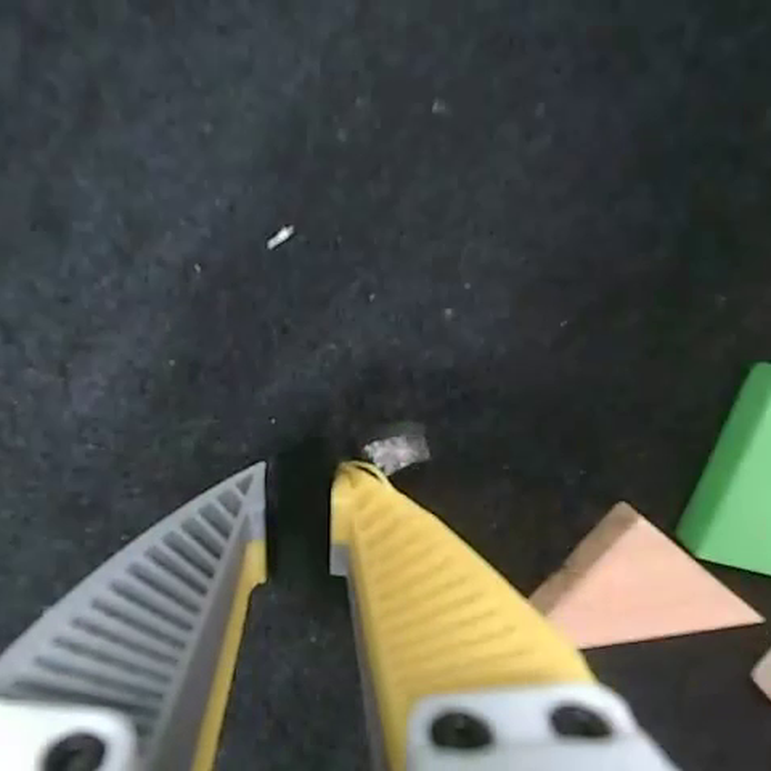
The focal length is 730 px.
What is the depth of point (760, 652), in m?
0.14
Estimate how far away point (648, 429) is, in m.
0.13
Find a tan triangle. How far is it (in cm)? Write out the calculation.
Location: (635, 580)
Endpoints: (616, 643), (690, 556)
Span in the image = sqrt((690 - 616)^2 + (643 - 556)^2) = 114 px
Physical span ≈ 2.1 cm
Depth = focal length * physical span / span in the image = 730 * 2.1 / 114 = 13.4 cm
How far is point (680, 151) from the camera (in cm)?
11.6
